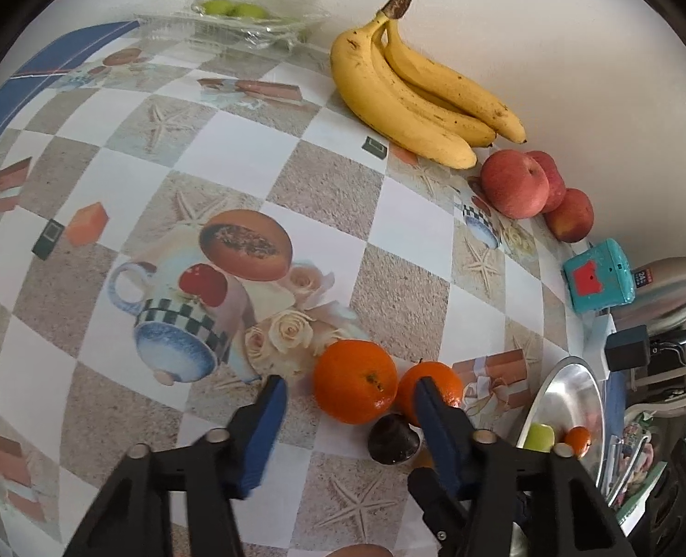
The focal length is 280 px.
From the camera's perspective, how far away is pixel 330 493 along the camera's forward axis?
0.12m

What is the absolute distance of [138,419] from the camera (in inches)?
3.76

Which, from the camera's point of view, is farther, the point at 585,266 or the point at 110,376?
the point at 585,266

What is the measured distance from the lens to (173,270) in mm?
127

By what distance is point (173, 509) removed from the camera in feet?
0.27

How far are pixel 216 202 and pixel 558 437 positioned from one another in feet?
1.18

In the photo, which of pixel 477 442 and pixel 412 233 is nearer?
pixel 477 442

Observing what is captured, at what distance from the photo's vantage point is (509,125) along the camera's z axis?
0.23 meters

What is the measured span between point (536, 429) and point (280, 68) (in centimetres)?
38.0

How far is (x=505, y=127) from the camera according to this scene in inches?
9.15

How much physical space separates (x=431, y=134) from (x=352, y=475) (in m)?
0.25

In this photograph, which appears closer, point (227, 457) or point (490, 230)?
point (227, 457)

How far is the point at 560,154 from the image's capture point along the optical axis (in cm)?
29.2

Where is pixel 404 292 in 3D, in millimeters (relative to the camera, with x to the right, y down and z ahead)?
(38, 8, 172)

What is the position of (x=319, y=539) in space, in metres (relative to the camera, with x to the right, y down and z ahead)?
(-0.013, 0.136, 0.102)

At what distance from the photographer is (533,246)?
26.6 centimetres

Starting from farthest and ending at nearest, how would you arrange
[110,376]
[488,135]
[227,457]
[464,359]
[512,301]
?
[488,135], [512,301], [464,359], [110,376], [227,457]

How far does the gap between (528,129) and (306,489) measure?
445 mm

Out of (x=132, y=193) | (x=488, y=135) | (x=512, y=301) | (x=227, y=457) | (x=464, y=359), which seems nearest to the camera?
(x=227, y=457)

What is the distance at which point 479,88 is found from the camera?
21.3cm

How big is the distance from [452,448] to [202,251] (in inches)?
5.60

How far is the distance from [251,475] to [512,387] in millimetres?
205

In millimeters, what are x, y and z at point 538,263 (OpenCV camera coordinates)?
(214, -22, 258)
